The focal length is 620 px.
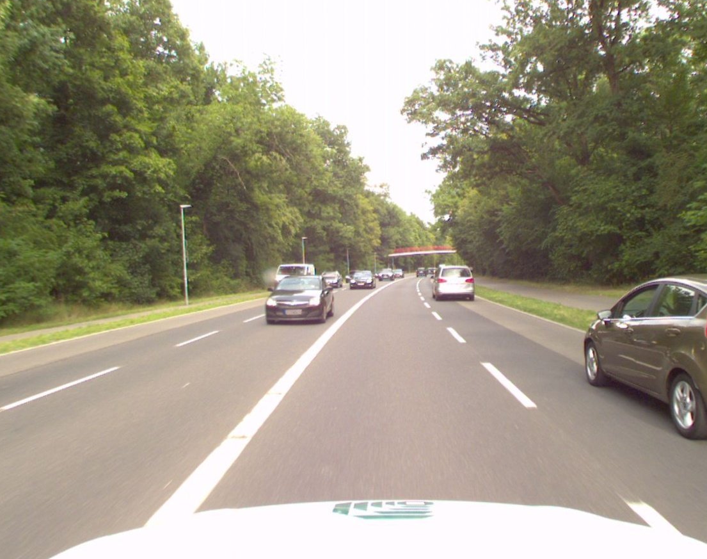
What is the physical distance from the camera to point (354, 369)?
31.3ft

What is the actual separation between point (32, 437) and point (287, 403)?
258 cm

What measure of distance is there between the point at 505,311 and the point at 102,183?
20320 mm

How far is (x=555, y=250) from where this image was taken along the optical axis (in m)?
38.2

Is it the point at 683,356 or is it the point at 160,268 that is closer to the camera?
the point at 683,356

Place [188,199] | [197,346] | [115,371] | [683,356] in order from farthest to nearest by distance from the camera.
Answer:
1. [188,199]
2. [197,346]
3. [115,371]
4. [683,356]

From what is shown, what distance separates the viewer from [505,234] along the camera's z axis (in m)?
50.6

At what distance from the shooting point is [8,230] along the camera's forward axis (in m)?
22.7

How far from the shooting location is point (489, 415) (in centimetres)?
646

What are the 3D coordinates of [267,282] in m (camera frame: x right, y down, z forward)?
(-8.05, 0.22, 59.36)

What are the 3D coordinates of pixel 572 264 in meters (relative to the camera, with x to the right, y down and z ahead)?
(13.87, -0.97, 38.64)

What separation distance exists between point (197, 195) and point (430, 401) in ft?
124

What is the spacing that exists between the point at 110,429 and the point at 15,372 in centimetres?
479

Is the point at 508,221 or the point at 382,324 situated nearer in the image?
the point at 382,324

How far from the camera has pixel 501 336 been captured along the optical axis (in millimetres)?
13815

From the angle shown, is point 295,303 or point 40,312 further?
point 40,312

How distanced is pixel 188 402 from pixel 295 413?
1494 mm

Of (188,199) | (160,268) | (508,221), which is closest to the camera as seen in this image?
(160,268)

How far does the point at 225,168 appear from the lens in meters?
40.4

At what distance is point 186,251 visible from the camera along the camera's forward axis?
34.7 metres

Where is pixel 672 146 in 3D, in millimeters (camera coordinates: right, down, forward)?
(17063, -6997, 32372)

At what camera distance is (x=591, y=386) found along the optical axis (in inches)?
310

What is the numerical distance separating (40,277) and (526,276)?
140ft
